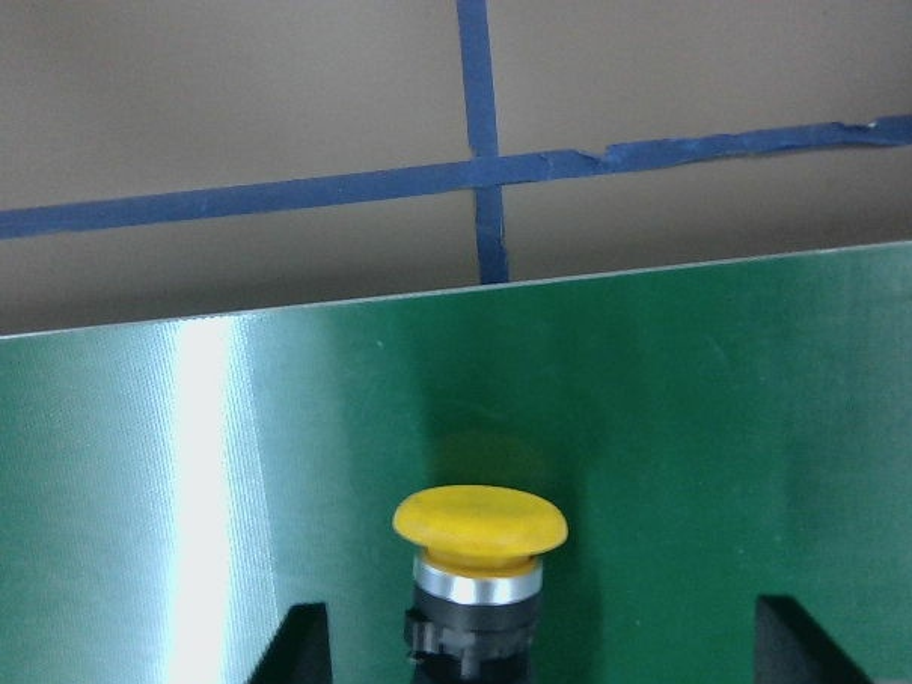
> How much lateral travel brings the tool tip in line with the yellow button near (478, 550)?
13 millimetres to the left.
